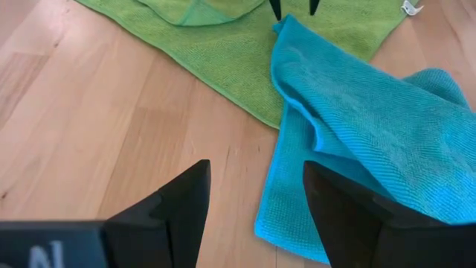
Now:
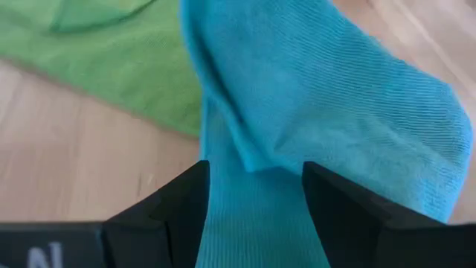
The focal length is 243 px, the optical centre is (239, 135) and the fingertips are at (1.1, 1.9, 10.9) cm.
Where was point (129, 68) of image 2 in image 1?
[228, 66]
